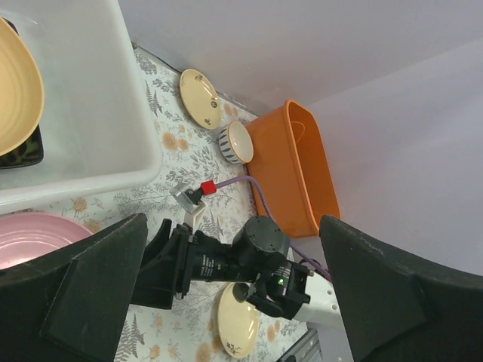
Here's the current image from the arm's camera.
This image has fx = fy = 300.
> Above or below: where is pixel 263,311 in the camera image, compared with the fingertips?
below
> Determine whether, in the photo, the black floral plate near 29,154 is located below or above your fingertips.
above
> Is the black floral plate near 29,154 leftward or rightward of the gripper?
left
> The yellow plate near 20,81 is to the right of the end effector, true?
no
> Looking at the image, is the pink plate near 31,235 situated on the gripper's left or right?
left
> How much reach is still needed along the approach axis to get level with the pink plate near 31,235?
~0.094m
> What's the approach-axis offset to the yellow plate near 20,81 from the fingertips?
~0.221m
